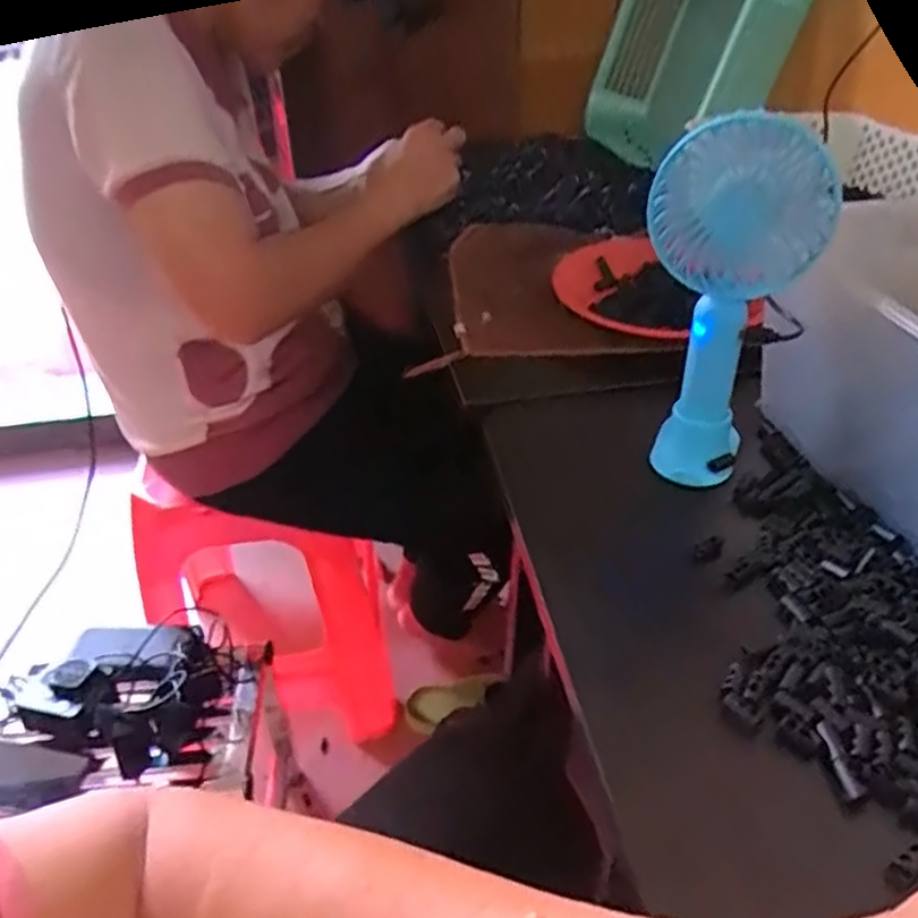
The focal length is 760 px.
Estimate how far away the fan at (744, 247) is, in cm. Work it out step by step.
Edge pixels: (799, 122), (652, 469)
True span: about 23.1 cm
Span in pixels = sqrt((799 - 652)^2 + (469 - 122)^2) = 377 px
Depth = focal length * true span / span in pixels = 760 * 23.1 / 377 = 46.6 cm
